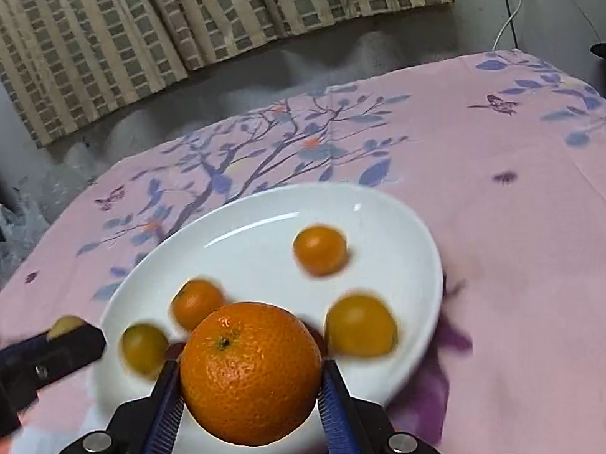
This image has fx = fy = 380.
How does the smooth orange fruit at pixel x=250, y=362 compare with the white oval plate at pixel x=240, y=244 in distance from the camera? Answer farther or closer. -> closer
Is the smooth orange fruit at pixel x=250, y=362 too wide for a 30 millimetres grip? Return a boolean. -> true
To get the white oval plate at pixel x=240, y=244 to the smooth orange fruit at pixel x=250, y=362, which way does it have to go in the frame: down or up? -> down
